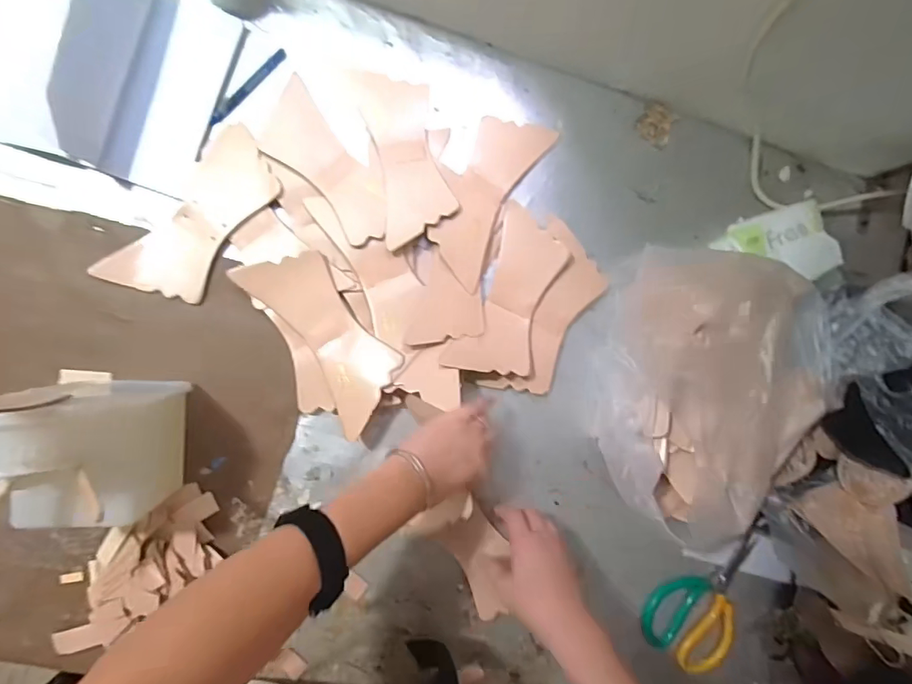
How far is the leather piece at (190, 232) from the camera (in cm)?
54.1
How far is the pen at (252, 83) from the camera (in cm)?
55.8
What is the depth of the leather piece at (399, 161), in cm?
56.9
